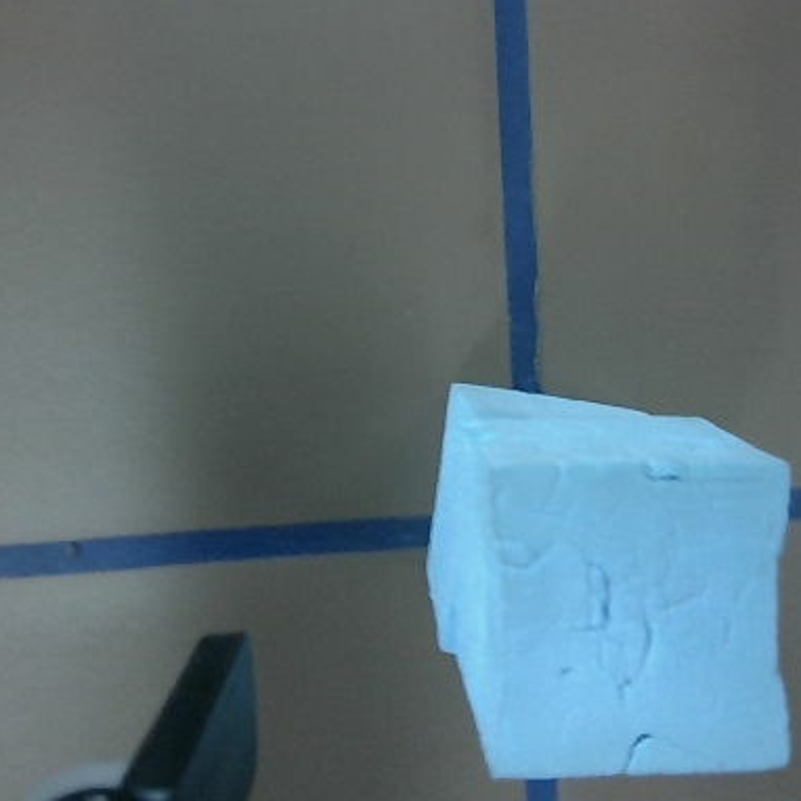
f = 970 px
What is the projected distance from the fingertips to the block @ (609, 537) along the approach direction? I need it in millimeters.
27 millimeters along the approach axis.
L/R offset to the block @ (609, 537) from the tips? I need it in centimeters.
It comes to 1.5 centimeters to the right.
